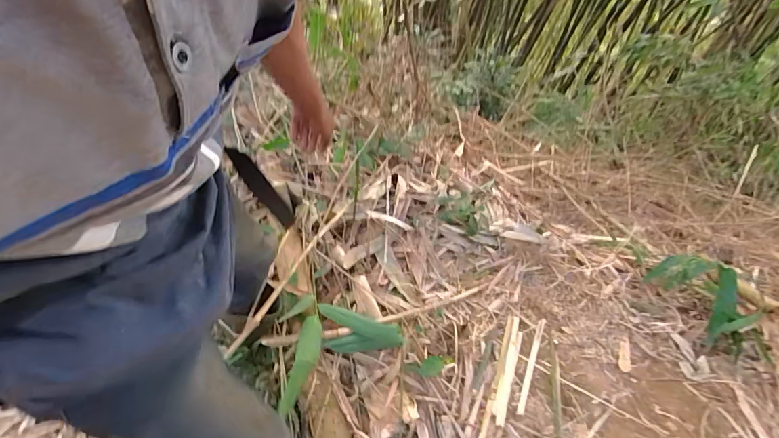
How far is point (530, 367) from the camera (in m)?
1.082
